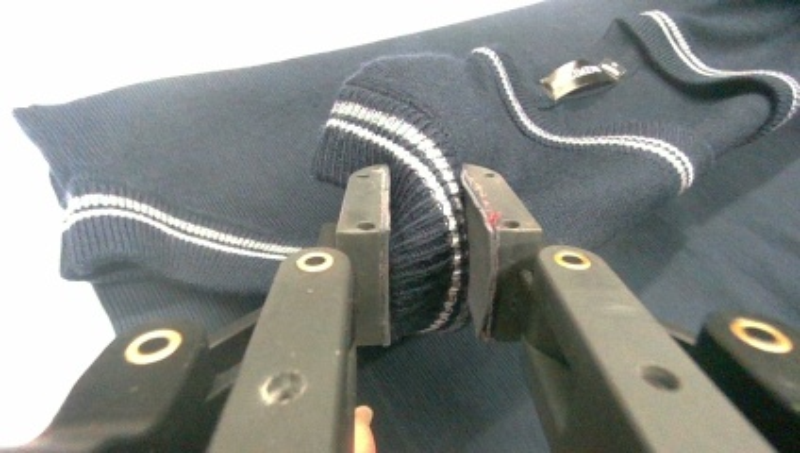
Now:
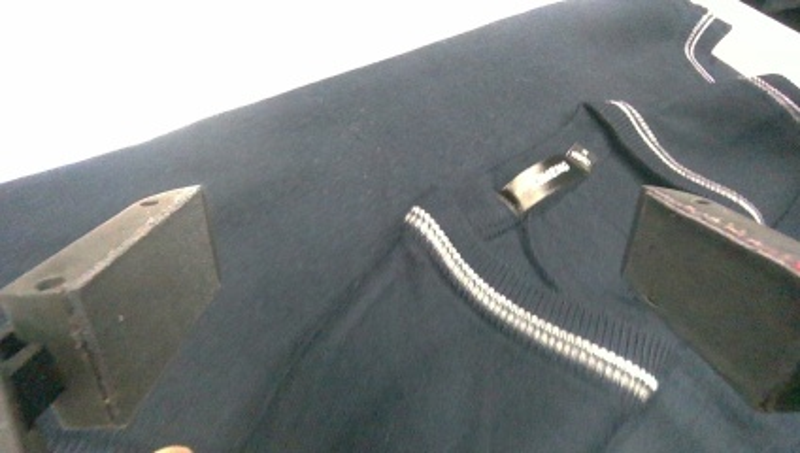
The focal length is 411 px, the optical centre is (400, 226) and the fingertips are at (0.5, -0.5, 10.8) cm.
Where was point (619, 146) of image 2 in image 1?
[648, 58]
